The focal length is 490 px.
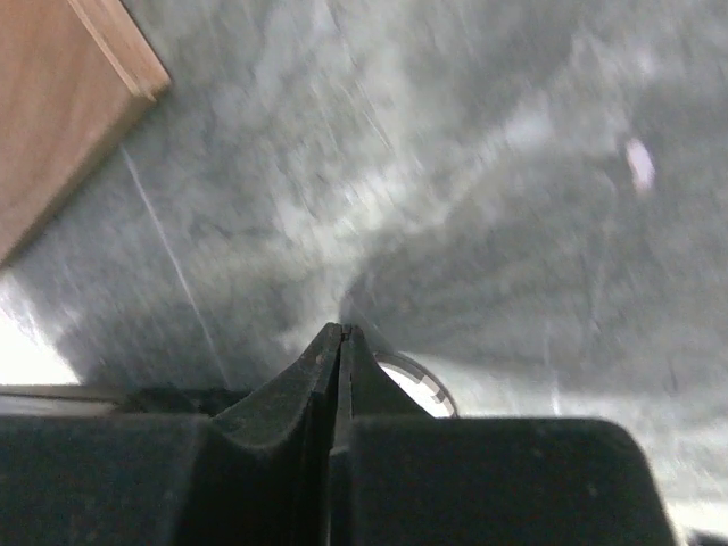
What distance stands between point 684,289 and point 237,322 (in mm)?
148

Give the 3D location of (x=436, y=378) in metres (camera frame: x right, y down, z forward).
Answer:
(0.021, 0.030, 0.143)

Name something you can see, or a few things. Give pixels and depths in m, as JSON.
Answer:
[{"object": "white disc", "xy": [424, 385], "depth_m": 0.145}]

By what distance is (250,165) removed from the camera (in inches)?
5.34

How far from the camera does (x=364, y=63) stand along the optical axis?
0.328 feet

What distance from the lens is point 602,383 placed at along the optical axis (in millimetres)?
112

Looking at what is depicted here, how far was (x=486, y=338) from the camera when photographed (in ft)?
0.405

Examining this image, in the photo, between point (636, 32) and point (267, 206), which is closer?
point (636, 32)

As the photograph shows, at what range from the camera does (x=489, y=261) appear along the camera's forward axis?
110 millimetres

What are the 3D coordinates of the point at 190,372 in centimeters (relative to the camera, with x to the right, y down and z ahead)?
(-8.6, 4.9, 24.4)

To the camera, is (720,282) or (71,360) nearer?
(720,282)

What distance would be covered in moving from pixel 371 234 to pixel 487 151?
3.9 cm

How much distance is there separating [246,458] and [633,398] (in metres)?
0.097

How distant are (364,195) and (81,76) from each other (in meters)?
0.087

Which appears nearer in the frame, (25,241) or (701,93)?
(701,93)

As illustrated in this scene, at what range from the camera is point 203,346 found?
0.219 meters

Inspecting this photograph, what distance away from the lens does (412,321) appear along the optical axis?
13.5 centimetres

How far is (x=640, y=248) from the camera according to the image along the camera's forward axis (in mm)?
90
